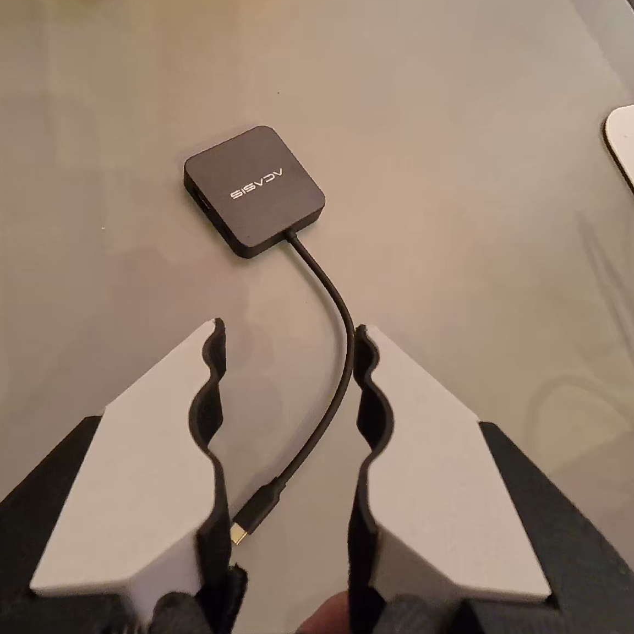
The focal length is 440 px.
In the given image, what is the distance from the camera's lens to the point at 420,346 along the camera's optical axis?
0.852ft

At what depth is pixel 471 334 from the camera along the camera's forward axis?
0.896 ft

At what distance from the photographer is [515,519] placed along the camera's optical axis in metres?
0.070

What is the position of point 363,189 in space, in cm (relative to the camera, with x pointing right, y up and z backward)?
(2.8, 7.5, -28.9)

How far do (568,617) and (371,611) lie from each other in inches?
6.68

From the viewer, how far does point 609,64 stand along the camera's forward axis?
408mm

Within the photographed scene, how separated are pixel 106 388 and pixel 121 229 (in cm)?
8.5

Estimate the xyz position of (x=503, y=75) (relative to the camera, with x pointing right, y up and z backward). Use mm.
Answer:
(137, 174, -365)

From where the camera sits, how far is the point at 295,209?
0.254m

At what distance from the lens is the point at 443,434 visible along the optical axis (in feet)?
0.292

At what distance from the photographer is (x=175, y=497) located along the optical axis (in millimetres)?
70

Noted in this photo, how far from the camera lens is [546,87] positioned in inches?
14.72

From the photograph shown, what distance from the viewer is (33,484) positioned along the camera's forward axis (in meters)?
0.071

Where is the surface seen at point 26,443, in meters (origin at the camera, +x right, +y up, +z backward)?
(-0.129, -0.057, -0.183)
